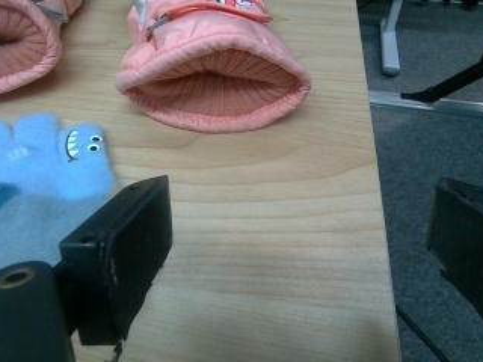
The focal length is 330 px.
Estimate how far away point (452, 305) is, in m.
0.736
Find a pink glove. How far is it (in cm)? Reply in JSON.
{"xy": [212, 76], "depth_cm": 17.2}
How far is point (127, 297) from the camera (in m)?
0.069
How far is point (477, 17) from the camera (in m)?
1.775
